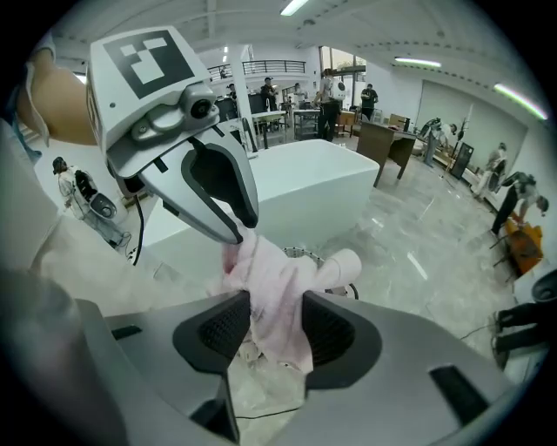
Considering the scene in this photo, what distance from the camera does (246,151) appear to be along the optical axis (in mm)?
2563

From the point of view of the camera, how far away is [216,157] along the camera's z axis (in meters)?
0.11

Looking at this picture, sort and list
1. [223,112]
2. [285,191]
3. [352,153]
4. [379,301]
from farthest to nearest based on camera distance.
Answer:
[223,112] → [352,153] → [379,301] → [285,191]

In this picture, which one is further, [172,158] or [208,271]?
[208,271]

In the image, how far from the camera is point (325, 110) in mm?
2283

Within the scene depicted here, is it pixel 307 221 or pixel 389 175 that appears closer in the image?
pixel 307 221

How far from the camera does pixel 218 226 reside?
0.10 m

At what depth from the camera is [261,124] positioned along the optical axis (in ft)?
8.64

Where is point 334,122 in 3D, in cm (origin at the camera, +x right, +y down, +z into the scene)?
(142.6, -252.0, 251.4)

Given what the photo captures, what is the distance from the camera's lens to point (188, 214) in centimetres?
8.6

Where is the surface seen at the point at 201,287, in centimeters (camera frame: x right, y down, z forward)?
(-57.0, 47.2, 87.4)

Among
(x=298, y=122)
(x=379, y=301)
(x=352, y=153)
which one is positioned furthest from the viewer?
(x=298, y=122)

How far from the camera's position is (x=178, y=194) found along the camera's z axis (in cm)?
8.0

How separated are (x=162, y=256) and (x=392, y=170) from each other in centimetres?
315.5

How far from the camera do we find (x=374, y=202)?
1.29 m

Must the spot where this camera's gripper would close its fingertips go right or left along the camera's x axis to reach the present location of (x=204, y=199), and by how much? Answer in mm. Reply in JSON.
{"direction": "left", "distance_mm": 49}

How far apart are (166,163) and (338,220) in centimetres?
96.7

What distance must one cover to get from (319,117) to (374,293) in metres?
3.56

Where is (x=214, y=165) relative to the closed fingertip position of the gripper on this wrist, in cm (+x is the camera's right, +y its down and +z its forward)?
(-5.8, -11.8, 1.8)

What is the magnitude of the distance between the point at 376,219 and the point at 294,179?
924 millimetres

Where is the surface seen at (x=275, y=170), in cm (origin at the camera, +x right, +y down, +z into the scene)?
(-0.2, -50.3, 111.7)

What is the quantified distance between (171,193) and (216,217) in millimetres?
38

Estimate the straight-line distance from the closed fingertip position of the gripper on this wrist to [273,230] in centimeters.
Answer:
58.5

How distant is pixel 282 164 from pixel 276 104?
109.89 inches

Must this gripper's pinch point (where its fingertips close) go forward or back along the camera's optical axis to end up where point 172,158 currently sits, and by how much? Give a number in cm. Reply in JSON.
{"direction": "back", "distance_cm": 3.0}

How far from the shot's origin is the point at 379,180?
1.57 metres

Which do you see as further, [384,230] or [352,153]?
[384,230]
